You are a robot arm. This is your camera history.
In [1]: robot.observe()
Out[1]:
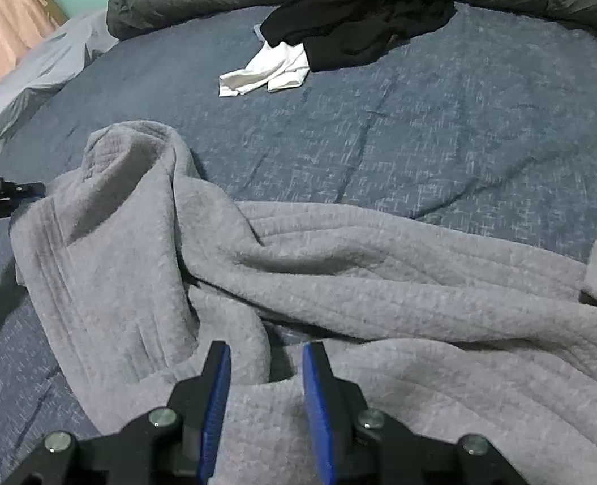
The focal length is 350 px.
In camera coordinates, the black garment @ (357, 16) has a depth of 21.6 inches.
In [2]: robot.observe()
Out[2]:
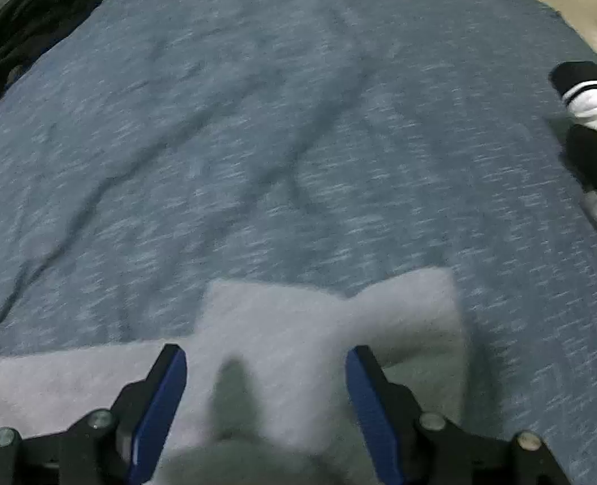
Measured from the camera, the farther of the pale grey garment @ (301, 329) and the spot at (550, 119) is the spot at (550, 119).
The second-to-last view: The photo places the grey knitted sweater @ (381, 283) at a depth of 9.7 inches.
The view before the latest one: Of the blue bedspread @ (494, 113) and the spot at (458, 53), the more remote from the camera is the spot at (458, 53).
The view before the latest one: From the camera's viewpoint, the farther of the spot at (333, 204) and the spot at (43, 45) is the spot at (43, 45).
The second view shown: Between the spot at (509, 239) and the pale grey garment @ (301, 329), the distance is 5.9 inches.
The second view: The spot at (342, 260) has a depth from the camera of 7.7 inches.
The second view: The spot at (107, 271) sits 7.5 inches from the camera.
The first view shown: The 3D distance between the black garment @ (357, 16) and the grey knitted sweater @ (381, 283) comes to 21.6 inches.
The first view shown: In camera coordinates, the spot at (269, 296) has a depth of 10.1 inches.
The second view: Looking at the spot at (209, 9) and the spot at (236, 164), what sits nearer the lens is the spot at (236, 164).
